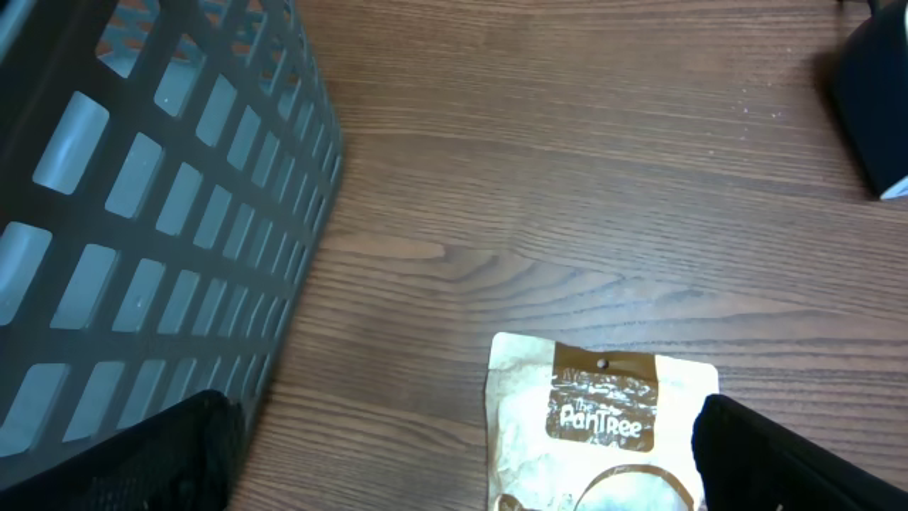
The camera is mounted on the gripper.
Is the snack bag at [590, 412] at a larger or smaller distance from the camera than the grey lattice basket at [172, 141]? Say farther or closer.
Farther

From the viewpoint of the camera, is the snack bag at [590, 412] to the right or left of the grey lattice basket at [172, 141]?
Right

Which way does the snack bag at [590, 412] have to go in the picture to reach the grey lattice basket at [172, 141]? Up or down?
Up

